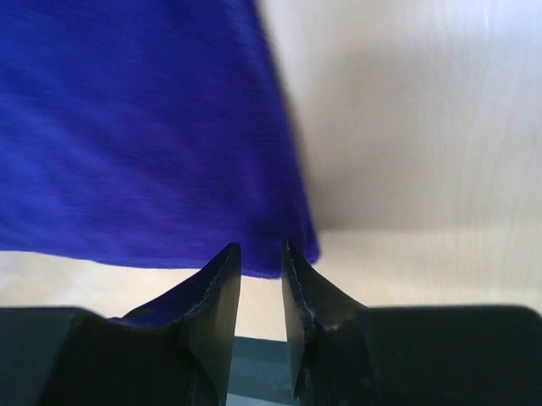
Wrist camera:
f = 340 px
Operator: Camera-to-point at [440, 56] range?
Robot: 9.4 centimetres
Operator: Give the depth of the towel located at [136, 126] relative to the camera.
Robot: 14.3 centimetres
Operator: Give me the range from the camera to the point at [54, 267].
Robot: 29.0 centimetres
